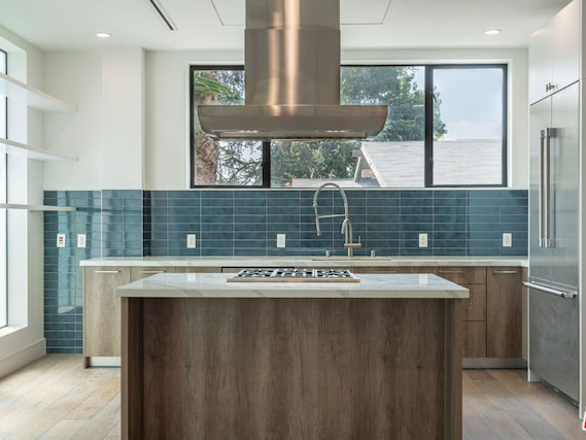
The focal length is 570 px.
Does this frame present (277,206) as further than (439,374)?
Yes

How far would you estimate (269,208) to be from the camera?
16.6 ft

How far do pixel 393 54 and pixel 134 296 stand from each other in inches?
134

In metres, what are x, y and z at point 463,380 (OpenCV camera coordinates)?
(1.28, 1.21, 4.25)

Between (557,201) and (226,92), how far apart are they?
2.96 meters

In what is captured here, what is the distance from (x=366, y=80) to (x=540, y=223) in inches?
81.3

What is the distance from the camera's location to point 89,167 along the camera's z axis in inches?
202

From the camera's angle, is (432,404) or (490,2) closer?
(432,404)

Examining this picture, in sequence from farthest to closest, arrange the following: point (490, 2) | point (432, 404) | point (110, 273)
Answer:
point (110, 273) > point (490, 2) > point (432, 404)

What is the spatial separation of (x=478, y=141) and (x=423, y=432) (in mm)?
3074

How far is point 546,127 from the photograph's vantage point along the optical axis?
3.88 m

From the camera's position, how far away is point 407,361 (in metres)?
2.78

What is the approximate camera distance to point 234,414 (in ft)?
9.23

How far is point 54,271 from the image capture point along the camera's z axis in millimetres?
5096

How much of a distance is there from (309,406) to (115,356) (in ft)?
7.70

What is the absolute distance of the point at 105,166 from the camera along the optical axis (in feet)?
16.5

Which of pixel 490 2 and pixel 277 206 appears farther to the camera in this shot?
pixel 277 206

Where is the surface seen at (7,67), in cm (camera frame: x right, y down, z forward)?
(-240, -128, 483)

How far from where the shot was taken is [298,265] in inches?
176

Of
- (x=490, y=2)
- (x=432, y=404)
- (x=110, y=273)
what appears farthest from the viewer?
(x=110, y=273)

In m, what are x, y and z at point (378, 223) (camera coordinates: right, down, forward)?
(0.76, 0.03, 5.03)

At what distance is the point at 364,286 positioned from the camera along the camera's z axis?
2614mm

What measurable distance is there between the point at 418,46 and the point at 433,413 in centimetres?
332
